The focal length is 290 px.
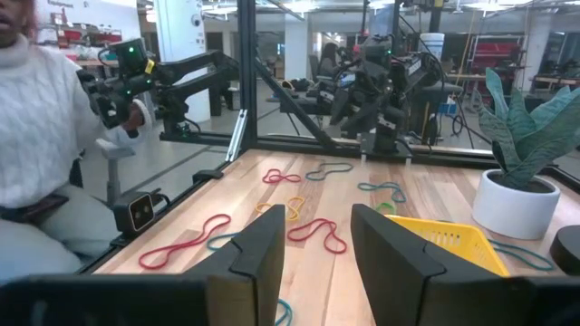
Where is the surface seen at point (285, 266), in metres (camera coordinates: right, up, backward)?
(-0.008, -0.125, -0.364)

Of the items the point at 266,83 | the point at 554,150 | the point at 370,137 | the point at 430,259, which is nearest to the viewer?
the point at 430,259

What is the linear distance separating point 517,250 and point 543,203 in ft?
0.249

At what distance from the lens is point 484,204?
0.455 m

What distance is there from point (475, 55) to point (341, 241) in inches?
159.66

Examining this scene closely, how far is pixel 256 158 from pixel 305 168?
0.462 ft

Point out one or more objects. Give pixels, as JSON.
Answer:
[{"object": "white sweater", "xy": [36, 136]}]

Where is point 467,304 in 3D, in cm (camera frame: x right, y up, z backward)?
(2.9, -2.3, -4.8)

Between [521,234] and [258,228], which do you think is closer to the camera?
[258,228]

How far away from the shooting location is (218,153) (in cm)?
77.4

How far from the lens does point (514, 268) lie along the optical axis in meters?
0.367

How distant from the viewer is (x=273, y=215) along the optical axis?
9.4 centimetres

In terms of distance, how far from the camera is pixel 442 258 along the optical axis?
0.216ft

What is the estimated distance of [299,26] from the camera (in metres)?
3.529

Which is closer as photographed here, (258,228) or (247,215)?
(258,228)

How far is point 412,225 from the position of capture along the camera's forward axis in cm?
35.2

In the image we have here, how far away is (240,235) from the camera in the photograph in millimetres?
78

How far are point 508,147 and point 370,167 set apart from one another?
0.309m
